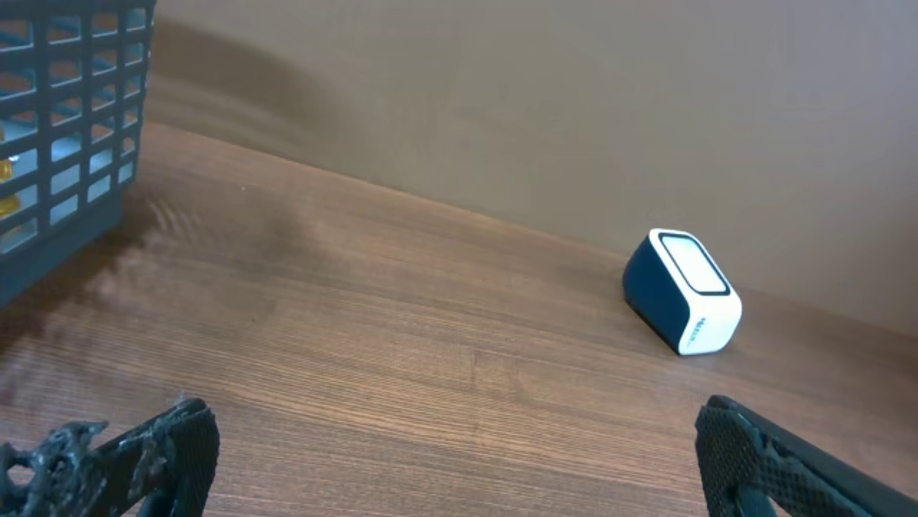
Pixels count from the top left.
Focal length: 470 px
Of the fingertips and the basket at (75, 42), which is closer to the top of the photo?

the basket at (75, 42)

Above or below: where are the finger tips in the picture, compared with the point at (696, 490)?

above

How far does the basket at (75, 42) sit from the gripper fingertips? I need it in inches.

approx. 12.1 in

